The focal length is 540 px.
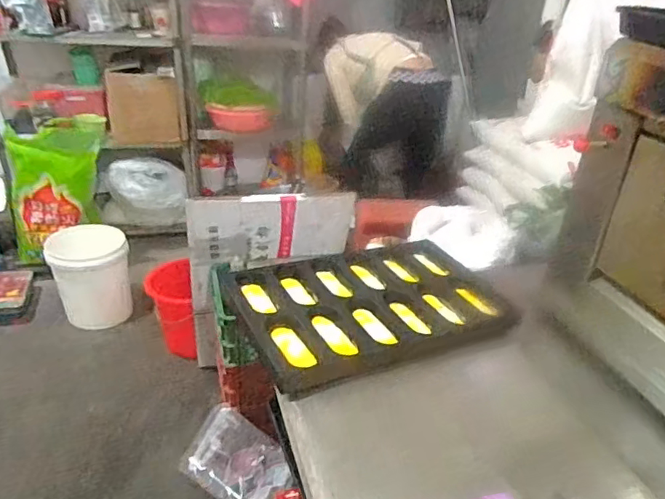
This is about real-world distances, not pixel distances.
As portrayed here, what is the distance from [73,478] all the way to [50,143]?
1452mm

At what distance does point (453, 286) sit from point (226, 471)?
0.925m

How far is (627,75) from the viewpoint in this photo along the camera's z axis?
3.442 ft

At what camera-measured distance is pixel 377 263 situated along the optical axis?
1.413m

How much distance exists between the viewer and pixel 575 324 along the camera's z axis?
3.844 feet

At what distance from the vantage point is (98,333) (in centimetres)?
260.5

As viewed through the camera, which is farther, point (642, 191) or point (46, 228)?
point (46, 228)

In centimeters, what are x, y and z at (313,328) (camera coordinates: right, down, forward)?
(-3.9, 17.2, 115.0)

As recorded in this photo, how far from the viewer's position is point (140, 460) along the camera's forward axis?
1874 millimetres

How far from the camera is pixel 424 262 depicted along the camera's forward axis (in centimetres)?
142.6

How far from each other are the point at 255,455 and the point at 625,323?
44.32 inches

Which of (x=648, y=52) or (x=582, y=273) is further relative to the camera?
(x=582, y=273)

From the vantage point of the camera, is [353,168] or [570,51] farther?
[353,168]

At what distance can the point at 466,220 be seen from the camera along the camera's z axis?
1950 mm

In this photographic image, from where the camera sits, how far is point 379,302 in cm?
125.2

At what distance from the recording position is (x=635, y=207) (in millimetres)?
1080

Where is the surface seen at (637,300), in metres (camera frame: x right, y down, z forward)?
(0.630, 0.106, 1.071)

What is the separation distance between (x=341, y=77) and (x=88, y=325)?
1623mm

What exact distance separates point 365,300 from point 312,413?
0.353 m

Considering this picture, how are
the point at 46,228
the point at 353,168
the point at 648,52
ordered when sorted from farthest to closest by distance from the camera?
the point at 353,168, the point at 46,228, the point at 648,52

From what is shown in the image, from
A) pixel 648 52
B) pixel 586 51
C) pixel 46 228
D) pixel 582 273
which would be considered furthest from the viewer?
pixel 46 228

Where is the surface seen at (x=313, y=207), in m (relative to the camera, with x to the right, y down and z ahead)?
(-0.056, -0.129, 1.792)

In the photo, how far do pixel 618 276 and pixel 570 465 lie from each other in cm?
43.1
